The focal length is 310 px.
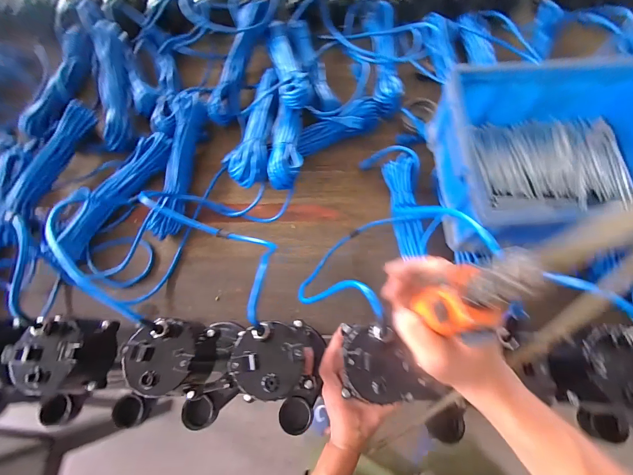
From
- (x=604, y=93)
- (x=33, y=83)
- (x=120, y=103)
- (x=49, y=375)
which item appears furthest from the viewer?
(x=33, y=83)

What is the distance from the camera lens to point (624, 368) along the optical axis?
33.0cm

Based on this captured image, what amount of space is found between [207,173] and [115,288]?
0.333 metres

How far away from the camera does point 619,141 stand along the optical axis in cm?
59.8

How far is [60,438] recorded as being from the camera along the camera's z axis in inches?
26.31

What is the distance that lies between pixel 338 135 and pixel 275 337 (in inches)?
19.52

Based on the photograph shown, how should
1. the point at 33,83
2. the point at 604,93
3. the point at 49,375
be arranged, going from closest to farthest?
the point at 49,375
the point at 604,93
the point at 33,83

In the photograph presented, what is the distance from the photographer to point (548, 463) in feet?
0.776

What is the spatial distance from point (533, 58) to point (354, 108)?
18.30 inches

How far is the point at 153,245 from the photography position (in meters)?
0.646

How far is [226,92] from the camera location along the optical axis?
2.462ft

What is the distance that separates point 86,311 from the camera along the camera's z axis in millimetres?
663

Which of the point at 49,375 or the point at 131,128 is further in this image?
the point at 131,128

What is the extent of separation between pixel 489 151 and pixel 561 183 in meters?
0.142

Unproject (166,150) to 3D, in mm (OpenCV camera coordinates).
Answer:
(-353, -204, 722)

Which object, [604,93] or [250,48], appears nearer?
[604,93]

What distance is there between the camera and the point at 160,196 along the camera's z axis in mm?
633

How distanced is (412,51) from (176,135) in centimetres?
62.1

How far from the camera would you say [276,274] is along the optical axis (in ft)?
2.000

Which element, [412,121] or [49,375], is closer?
[49,375]

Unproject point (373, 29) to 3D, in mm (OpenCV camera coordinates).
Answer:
(150, -553, 816)

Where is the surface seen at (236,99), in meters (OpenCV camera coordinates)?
(-0.203, -0.350, 0.780)

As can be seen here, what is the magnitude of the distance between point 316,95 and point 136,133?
473 mm
